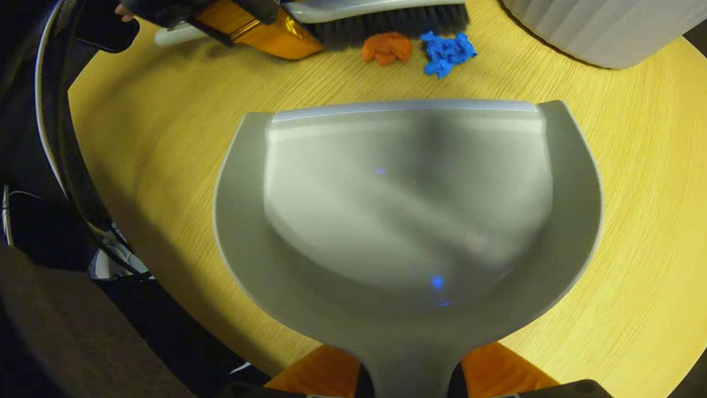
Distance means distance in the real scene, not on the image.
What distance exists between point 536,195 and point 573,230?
0.039 m

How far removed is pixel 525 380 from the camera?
2.78 inches

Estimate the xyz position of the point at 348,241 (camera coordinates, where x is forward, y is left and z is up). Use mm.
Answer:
(173, 3, -29)

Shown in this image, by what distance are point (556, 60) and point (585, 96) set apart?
0.049 m

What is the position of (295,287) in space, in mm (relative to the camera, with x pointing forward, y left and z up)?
(154, 34, -56)

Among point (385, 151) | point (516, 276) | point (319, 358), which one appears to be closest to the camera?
point (319, 358)

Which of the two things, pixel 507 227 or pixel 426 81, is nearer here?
pixel 507 227

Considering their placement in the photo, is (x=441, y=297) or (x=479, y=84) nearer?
(x=441, y=297)

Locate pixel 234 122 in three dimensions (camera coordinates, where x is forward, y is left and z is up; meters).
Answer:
(0.237, 0.109, 0.075)

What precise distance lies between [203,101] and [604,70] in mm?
402

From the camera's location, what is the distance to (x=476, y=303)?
0.137 metres

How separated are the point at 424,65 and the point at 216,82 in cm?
20.5

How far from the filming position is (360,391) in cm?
8.2

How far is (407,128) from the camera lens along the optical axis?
0.173 meters

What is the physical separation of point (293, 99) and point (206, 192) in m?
0.116

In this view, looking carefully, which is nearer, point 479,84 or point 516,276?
point 516,276

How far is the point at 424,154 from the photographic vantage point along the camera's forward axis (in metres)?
0.171

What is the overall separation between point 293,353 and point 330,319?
99 millimetres

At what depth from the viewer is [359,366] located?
10.0 cm

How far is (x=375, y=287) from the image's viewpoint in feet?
0.527

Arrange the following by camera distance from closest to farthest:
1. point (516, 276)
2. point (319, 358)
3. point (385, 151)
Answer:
1. point (319, 358)
2. point (516, 276)
3. point (385, 151)

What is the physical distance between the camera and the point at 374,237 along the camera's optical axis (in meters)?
0.170

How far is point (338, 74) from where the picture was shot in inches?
8.85
